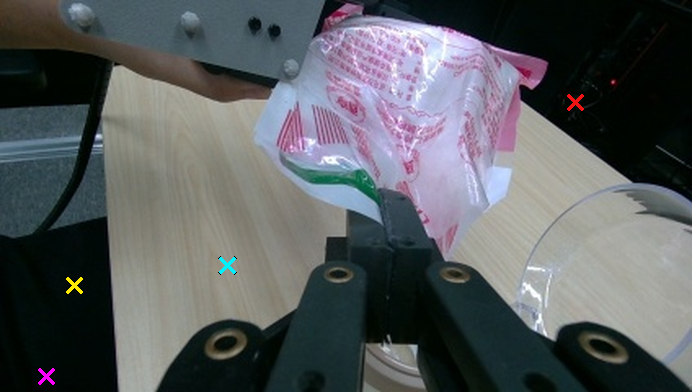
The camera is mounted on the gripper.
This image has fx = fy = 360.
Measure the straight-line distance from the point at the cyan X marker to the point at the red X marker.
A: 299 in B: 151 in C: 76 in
C
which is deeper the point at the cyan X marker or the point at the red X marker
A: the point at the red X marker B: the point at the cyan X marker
A
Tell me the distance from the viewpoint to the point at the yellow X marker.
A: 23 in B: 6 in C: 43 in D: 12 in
D
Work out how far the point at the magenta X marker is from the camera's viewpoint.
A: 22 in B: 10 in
B
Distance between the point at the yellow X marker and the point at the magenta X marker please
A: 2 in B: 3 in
B
